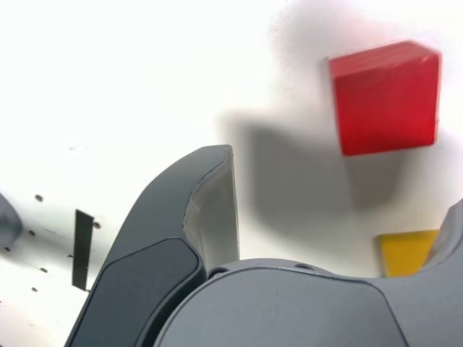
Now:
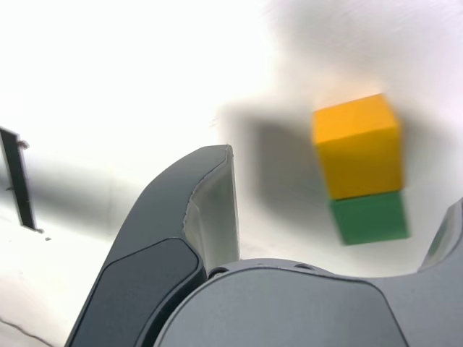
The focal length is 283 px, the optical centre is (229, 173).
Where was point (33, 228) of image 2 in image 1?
[84, 289]
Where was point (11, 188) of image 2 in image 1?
[72, 255]
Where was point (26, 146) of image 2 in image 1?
[99, 226]
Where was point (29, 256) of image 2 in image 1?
[70, 310]
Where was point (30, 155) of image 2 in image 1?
[101, 234]
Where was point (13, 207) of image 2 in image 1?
[70, 270]
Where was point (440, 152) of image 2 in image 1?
out of view
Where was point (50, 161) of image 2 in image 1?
hidden
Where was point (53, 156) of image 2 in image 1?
hidden
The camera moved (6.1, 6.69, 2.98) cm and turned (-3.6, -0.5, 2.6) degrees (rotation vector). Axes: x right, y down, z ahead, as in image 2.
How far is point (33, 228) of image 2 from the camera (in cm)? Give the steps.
Same point in image 1: (84, 289)
Lens distortion: small
Without the rotation = (84, 289) rotated by (3.6, 0.5, -2.6) degrees = (95, 274)
Shift in x = 95 − 33 = 62 px
Pixels from centre = 95 − 229 = -134 px
Depth = (focal length × move right − pixels from centre × move ahead) ÷ shift = (283 × 6.1 − (-134) × 2.98) ÷ 62 = (1726.3 − (-399.32)) ÷ 62 = 2125.62 ÷ 62 = 34.3 cm
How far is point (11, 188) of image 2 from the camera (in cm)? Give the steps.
Same point in image 1: (72, 255)
Lens distortion: small
Without the rotation = (72, 255) rotated by (3.6, 0.5, -2.6) degrees = (81, 242)
Shift in x = 81 − 11 = 70 px
Pixels from centre = 81 − 229 = -148 px
Depth = (focal length × move right − pixels from centre × move ahead) ÷ shift = (283 × 6.1 − (-148) × 2.98) ÷ 70 = (1726.3 − (-441.04)) ÷ 70 = 2167.34 ÷ 70 = 31.0 cm
